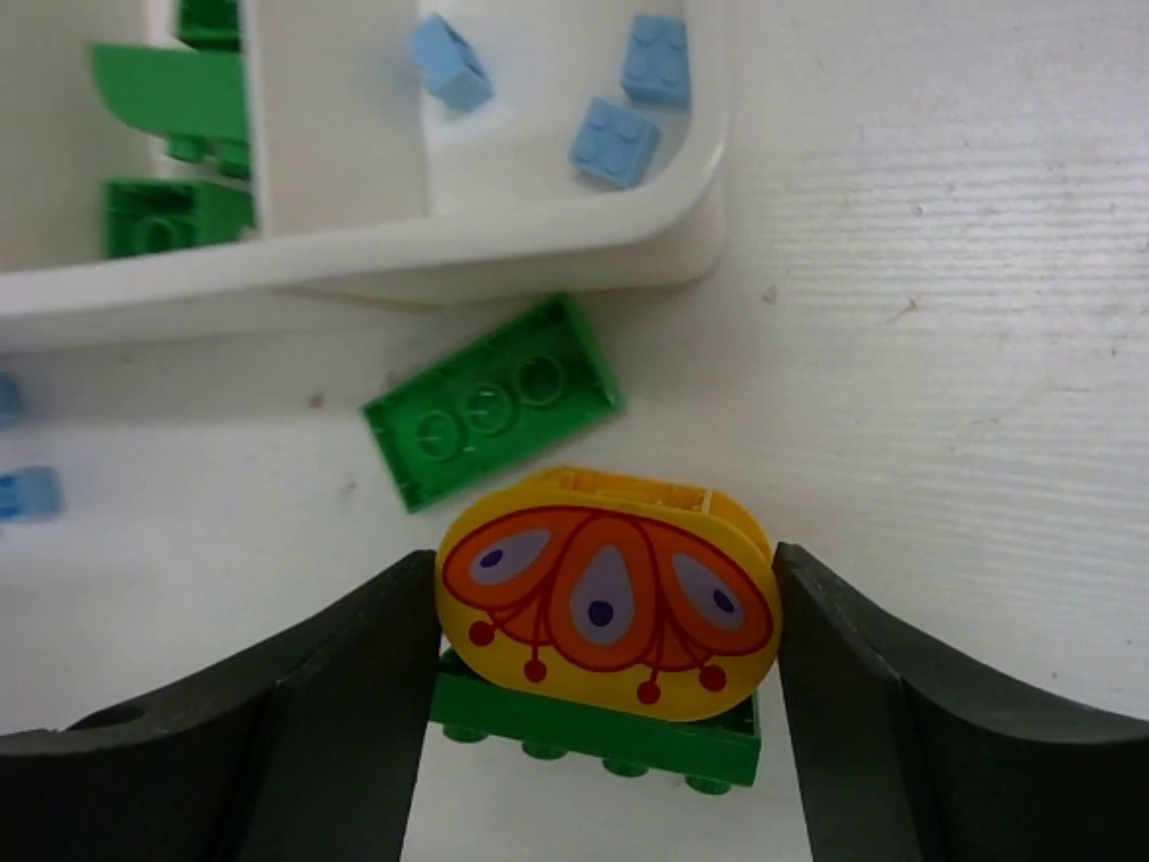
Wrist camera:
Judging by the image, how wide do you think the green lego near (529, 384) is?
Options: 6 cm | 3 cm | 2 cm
3 cm
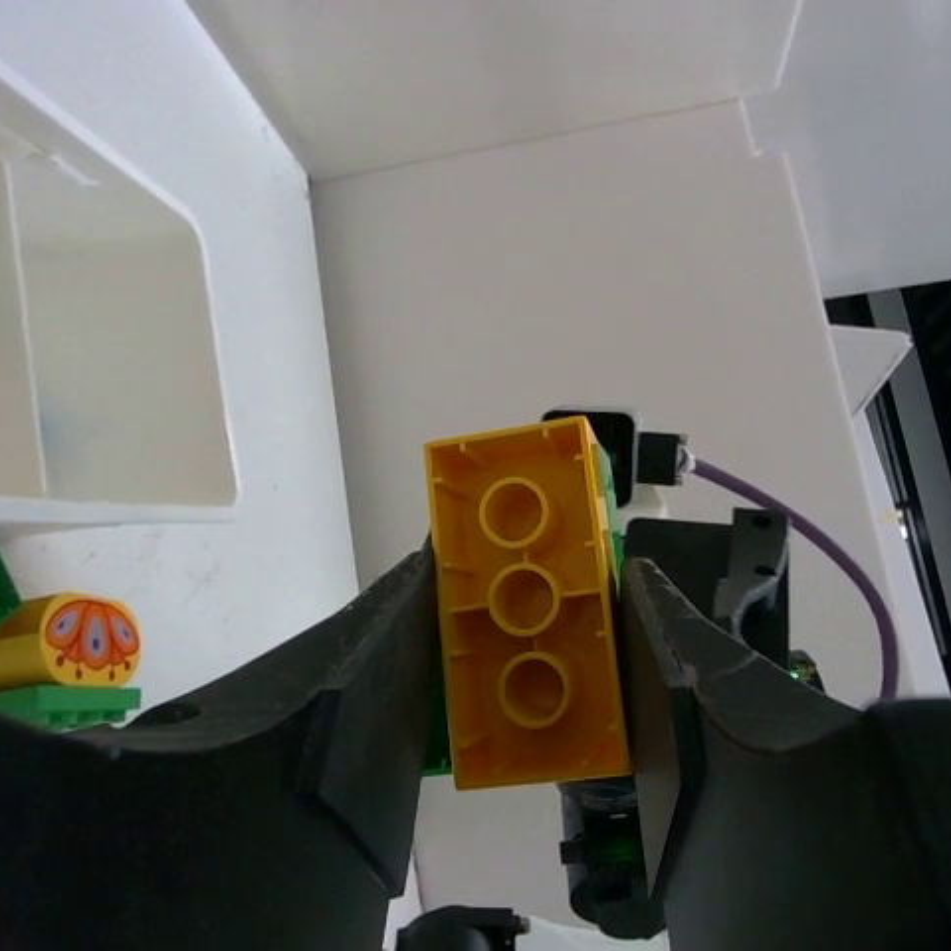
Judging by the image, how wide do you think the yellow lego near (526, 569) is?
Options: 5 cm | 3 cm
3 cm
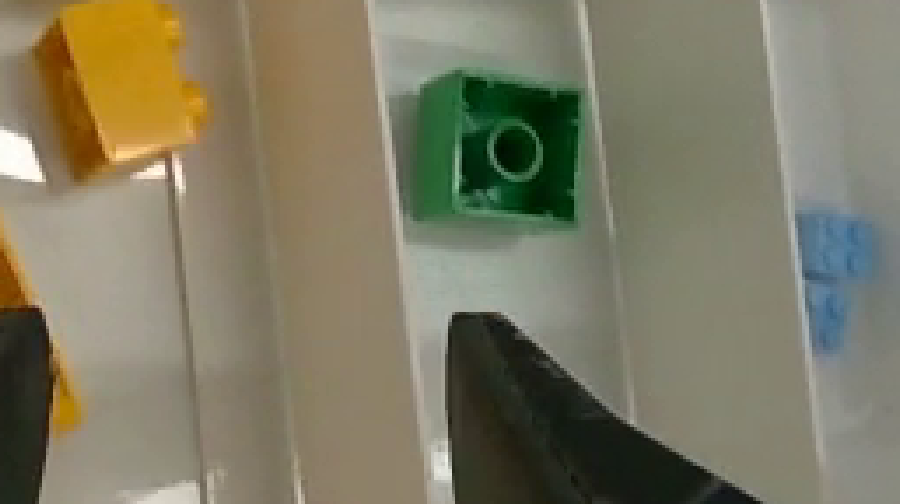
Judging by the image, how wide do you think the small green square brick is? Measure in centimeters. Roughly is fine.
4 cm.
